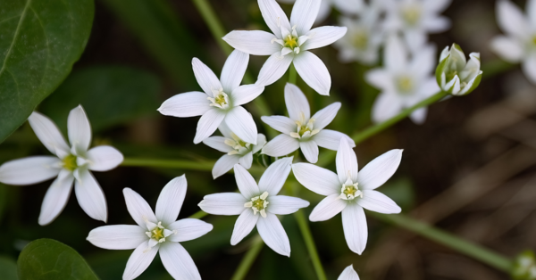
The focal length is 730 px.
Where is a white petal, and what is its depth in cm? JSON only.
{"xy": [118, 236], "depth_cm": 20.7}
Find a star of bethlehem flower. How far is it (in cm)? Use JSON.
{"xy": [350, 191], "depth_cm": 20.9}
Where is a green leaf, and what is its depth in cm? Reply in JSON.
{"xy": [104, 95], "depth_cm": 28.9}
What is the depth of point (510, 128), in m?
0.35
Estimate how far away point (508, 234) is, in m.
0.34
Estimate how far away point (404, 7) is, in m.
0.29
